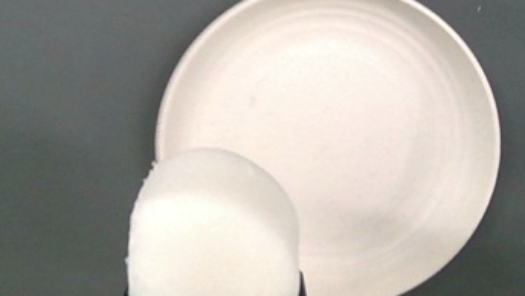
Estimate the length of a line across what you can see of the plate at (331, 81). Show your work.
Real size ≈ 19.7 cm
Edge pixels: (223, 14), (461, 245)
Size in the image = √((461 − 223)² + (245 − 14)²) = 332 px
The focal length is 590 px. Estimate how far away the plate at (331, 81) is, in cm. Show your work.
Distance = focal length × real size / size in the image = 590 × 19.7 / 332 = 35.0 cm
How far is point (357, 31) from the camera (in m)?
0.34
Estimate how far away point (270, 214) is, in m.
0.13
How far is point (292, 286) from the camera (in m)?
0.14
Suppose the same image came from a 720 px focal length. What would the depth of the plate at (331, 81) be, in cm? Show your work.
Distance = focal length × real size / size in the image = 720 × 19.7 / 332 = 42.7 cm
